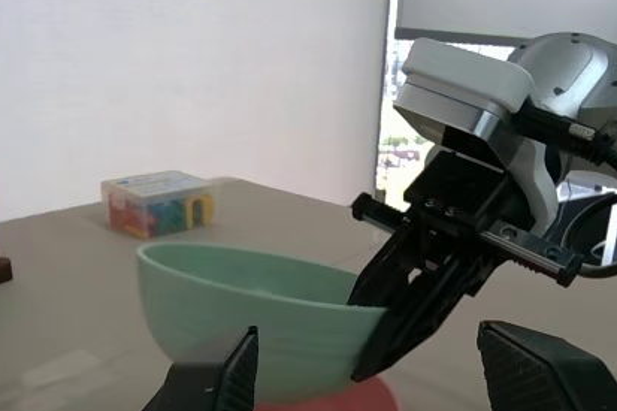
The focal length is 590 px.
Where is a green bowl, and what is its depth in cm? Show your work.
Pixel: (321, 356)
Endpoints: (142, 299), (360, 348)
Span in the image = √((360 - 142)² + (348 - 299)²) = 223 px
Physical span ≈ 10.2 cm
Depth = focal length × physical span / span in the image = 590 × 10.2 / 223 = 27.0 cm
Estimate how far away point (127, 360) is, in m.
0.46
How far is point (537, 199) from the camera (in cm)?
26.9
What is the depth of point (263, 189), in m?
0.93
